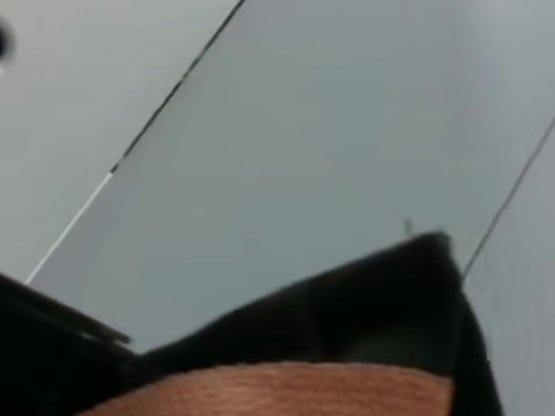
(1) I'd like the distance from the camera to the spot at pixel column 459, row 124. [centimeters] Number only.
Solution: 79.6
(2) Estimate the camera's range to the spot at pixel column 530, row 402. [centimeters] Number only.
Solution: 62.9
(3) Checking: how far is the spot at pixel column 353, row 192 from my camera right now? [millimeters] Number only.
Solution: 797
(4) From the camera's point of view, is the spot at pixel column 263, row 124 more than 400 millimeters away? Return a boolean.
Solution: True
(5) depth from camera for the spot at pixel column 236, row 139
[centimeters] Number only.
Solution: 88.8
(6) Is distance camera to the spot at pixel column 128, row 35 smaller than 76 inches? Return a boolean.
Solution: True
